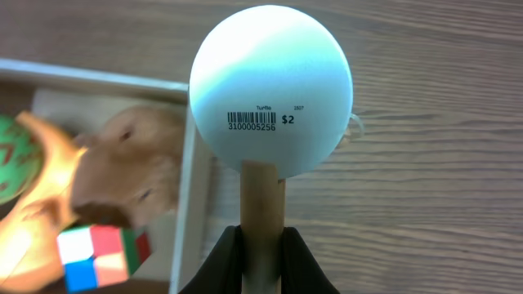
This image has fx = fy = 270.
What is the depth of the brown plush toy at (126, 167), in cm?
17.9
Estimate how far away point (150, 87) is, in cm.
17.8
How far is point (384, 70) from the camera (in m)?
0.28
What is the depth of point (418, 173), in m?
0.28
